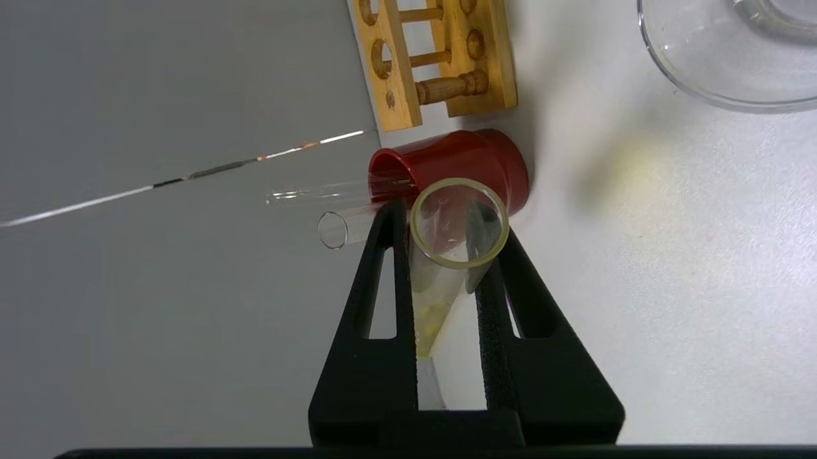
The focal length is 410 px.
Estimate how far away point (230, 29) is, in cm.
37.9
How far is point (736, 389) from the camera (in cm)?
21.3
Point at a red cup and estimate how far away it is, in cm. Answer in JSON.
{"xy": [475, 155], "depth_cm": 26.9}
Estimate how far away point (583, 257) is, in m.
0.271
